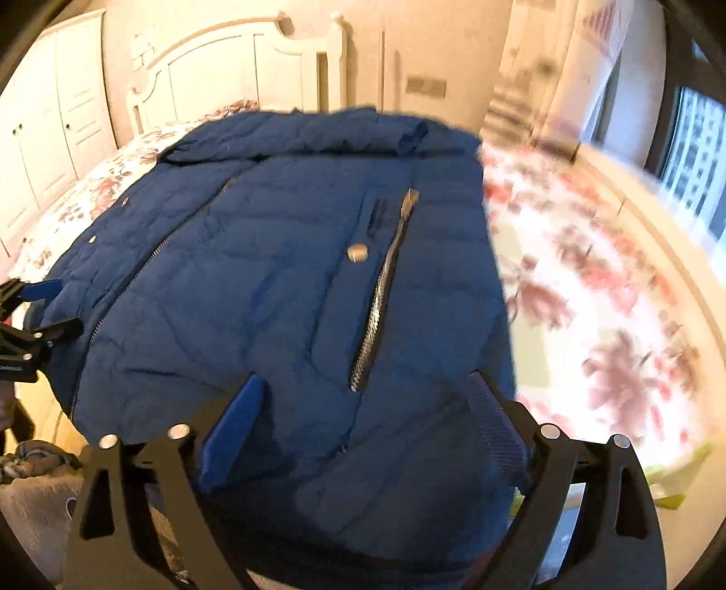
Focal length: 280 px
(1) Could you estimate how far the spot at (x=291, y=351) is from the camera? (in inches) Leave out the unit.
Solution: 5
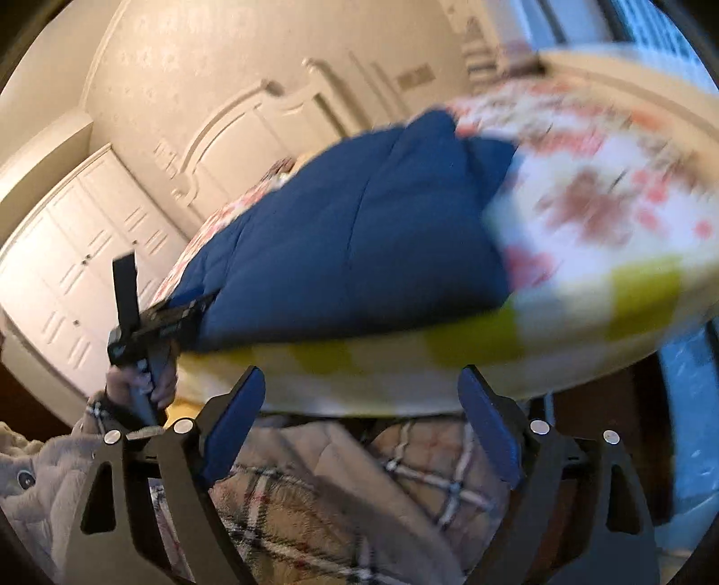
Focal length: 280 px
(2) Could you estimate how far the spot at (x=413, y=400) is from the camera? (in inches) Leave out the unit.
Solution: 8
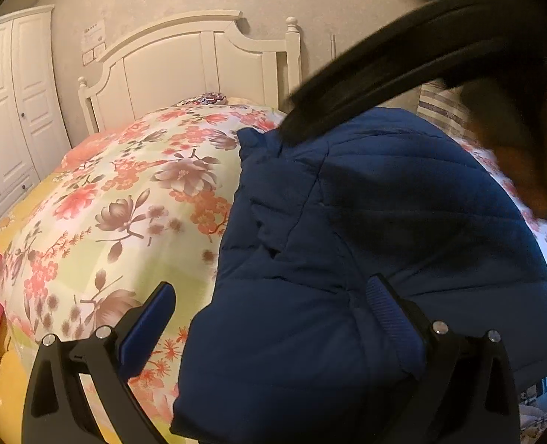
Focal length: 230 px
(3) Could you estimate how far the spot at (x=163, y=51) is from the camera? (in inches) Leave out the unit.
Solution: 37
